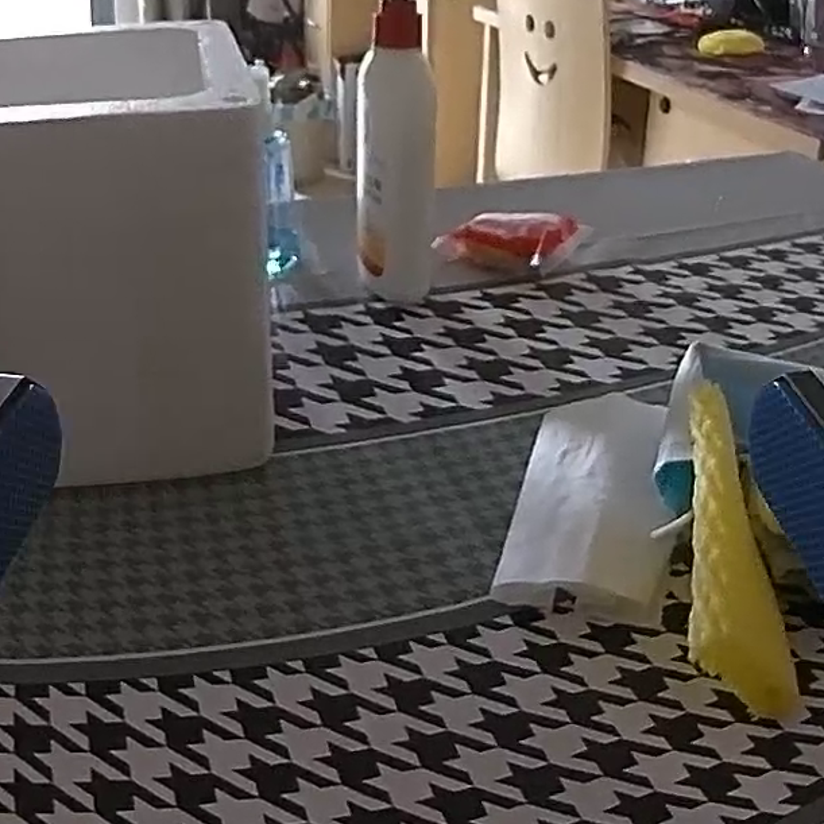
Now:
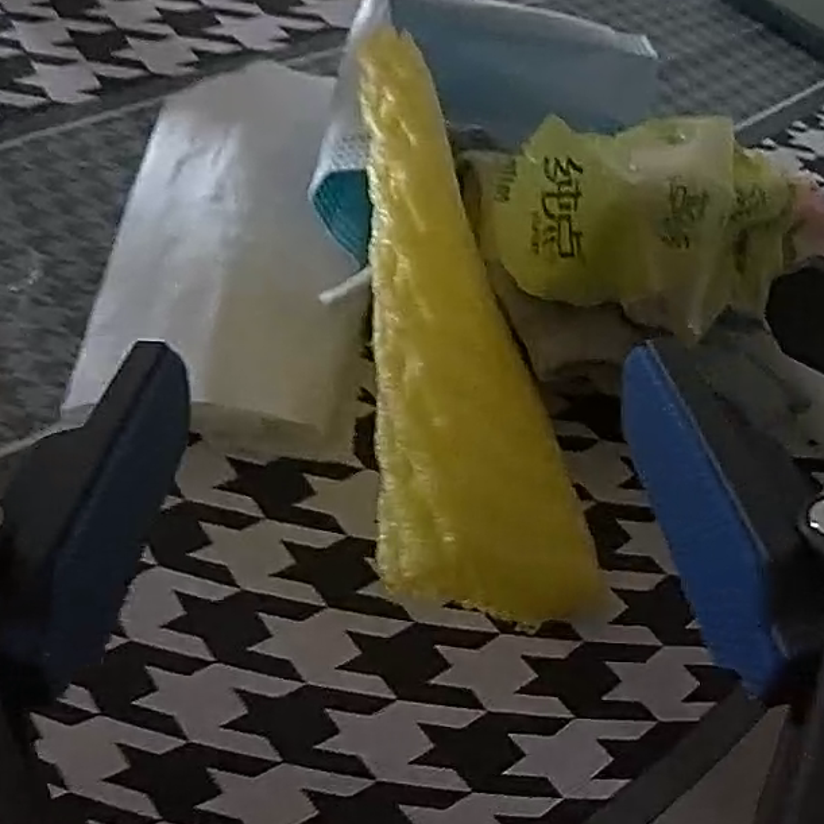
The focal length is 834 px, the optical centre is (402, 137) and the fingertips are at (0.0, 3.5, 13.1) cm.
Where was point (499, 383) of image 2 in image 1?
[755, 575]
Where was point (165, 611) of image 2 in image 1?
[544, 696]
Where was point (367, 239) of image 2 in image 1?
[689, 494]
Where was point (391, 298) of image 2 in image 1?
[704, 521]
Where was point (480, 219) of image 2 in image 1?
[748, 492]
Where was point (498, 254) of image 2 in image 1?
[757, 511]
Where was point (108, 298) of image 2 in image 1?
[518, 529]
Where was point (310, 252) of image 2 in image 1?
[647, 511]
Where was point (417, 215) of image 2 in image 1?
[719, 482]
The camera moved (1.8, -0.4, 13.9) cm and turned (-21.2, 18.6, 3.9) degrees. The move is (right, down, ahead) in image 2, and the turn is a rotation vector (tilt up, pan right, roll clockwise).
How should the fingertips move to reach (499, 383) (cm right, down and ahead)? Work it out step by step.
In image 1: (755, 575)
Lens distortion: too large to triangulate
Depth ≈ 12.2 cm
Right of the camera = (x - centre x) * depth / focal length = (499 - 402) * 12.2 / 834 = 1.4 cm
Down from the camera = (y - centre y) * depth / focal length = (383 - 137) * 12.2 / 834 = 3.6 cm
Offset = (right, down, depth) - fingertips = (1.4, 3.6, 12.2) - (0.0, 3.5, 13.1) = (1.4, 0.1, -0.9) cm
Between the fingers? yes
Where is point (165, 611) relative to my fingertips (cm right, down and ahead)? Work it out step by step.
In image 1: (544, 696)
Lens distortion: too large to triangulate
Depth ≈ 13.5 cm
Right of the camera ≈ -4.5 cm
Down from the camera ≈ 9.0 cm
Offset = (right, down, depth) - fingertips = (-4.5, 9.0, 13.5) - (0.0, 3.5, 13.1) = (-4.5, 5.5, 0.4) cm
Between the fingers? no
